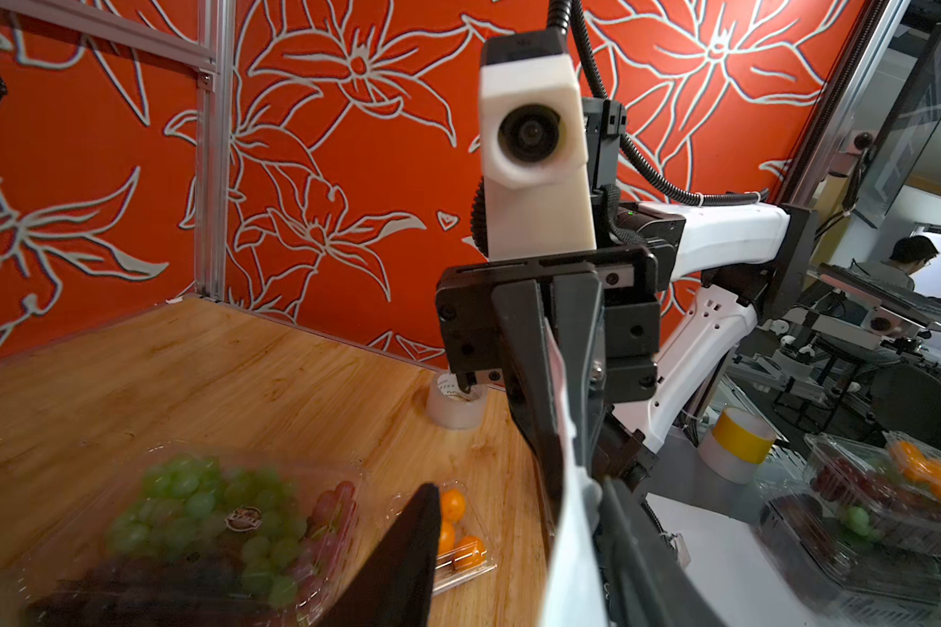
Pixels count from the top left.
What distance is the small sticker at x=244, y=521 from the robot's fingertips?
That's about 12.0in.
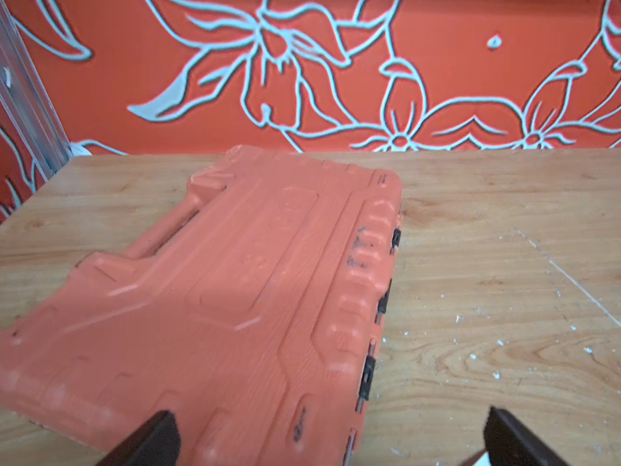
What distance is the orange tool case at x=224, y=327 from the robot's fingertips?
That's about 3.7in.
